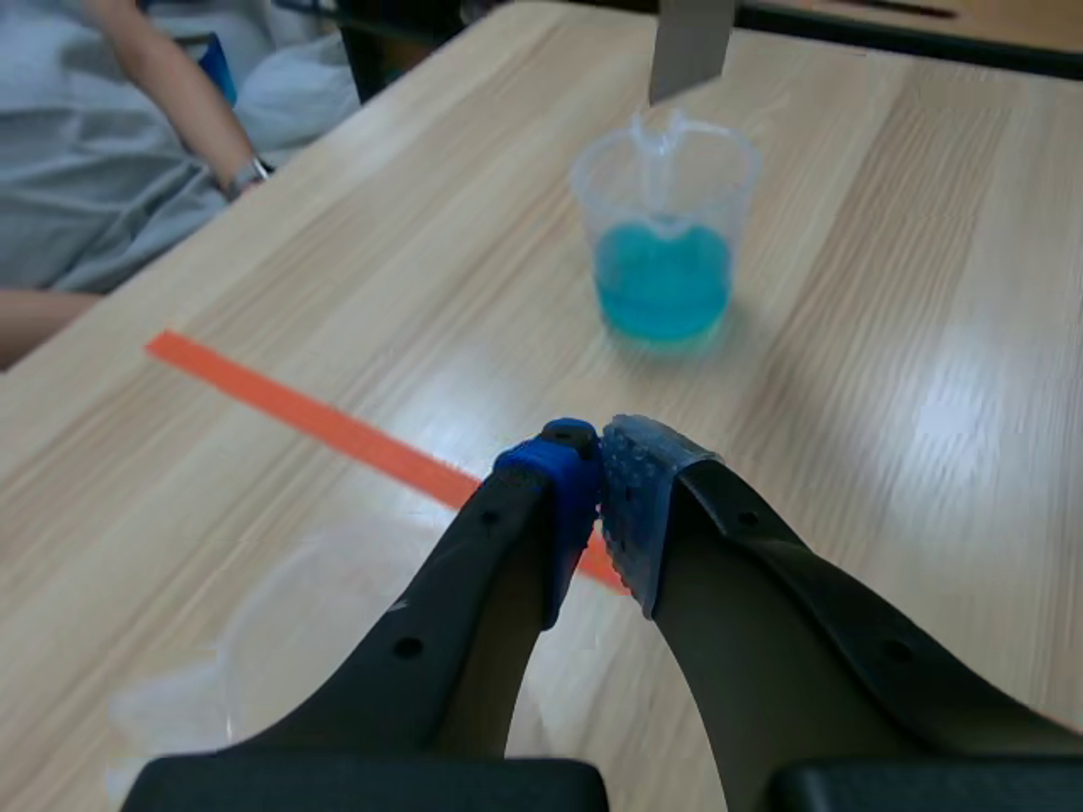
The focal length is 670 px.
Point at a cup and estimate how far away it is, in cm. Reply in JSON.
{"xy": [664, 195], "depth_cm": 38.2}
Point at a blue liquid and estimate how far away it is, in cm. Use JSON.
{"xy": [664, 288], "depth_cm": 33.8}
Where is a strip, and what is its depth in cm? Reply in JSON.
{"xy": [356, 438], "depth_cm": 34.8}
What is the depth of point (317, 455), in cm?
34.3
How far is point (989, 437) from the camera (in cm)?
32.1
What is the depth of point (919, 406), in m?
0.34
